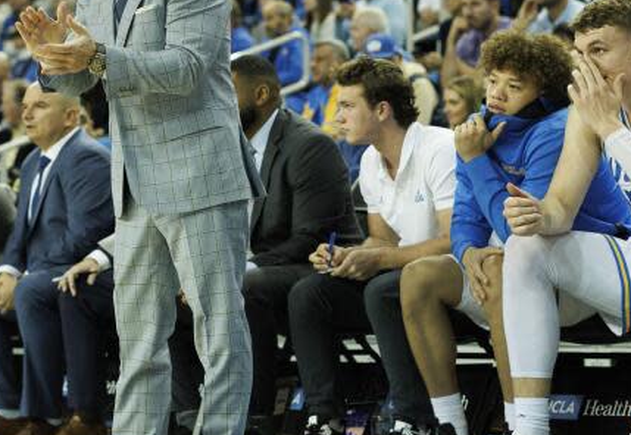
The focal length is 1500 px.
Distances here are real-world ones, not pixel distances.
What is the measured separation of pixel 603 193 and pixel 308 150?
114cm

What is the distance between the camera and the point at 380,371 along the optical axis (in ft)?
17.4

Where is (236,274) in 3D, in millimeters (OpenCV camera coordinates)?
(-215, 153, 4072)

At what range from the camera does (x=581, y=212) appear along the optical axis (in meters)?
4.50

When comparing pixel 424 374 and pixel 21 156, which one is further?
pixel 21 156

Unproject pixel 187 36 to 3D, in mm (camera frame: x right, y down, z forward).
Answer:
(-335, -475, 3908)

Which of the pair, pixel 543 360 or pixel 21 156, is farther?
pixel 21 156

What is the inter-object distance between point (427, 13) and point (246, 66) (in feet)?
13.0

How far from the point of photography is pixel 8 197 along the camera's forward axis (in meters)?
6.31

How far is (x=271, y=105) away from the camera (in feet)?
17.7

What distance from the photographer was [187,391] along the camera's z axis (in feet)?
17.4

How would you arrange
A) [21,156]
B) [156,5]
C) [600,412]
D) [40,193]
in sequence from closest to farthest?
1. [156,5]
2. [600,412]
3. [40,193]
4. [21,156]

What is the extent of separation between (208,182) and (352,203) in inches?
57.1

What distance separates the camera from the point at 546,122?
4538 mm

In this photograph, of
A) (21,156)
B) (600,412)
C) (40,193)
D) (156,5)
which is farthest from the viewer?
(21,156)

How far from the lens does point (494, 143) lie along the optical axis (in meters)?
4.60

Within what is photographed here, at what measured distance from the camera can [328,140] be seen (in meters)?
5.24

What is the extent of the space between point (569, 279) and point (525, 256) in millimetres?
147

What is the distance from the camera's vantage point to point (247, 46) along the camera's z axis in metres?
9.87

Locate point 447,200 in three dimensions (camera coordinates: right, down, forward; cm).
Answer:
(44, -6, 501)

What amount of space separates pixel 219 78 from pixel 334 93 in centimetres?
334

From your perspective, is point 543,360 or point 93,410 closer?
point 543,360

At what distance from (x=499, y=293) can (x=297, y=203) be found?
1.10 meters
